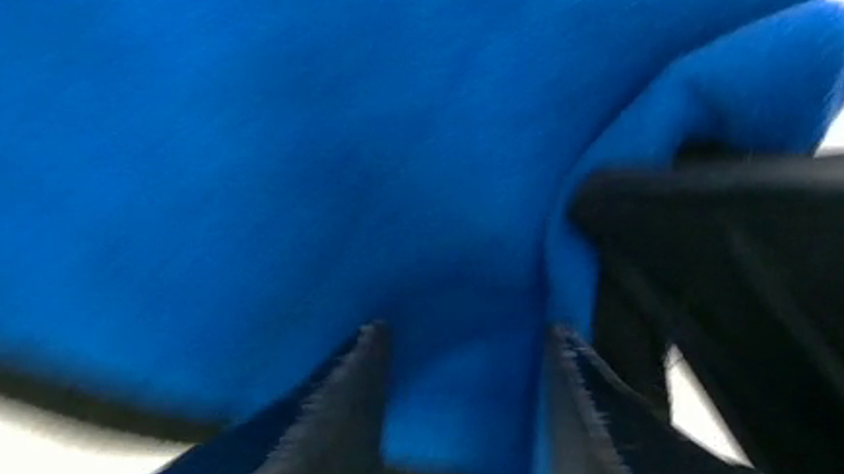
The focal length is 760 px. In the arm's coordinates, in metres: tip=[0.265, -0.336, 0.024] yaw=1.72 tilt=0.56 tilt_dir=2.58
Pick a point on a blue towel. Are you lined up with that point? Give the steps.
Blue towel: at (270, 30)
Going straight down, the gripper lands at: (461, 326)
Offset right in the picture ≈ -0.030 m
Offset up in the picture ≈ 0.060 m
Picture right, in the arm's axes = (cos(yaw), sin(yaw)) = (cos(1.72), sin(1.72)) = (-0.149, 0.989)
Picture up, in the arm's axes = (-sin(yaw), cos(yaw)) = (-0.989, -0.149)
Move = offset right × picture right + offset up × picture up = -0.030 × (-0.149, 0.989) + 0.060 × (-0.989, -0.149) = (-0.055, -0.039) m
Target = tip + move = (0.265, -0.336) + (-0.055, -0.039) = (0.210, -0.375) m
Distance to move = √((-0.055)² + (-0.039)²) = 0.067 m
Lined up (within 0.02 m)? 0.067 ≥ 0.02, so no
